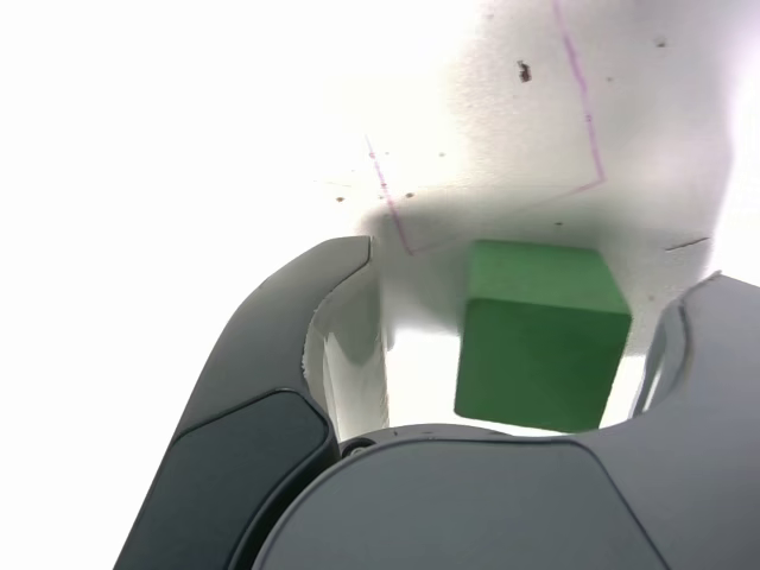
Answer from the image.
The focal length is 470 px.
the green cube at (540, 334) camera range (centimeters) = 11.7
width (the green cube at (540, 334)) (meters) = 0.040
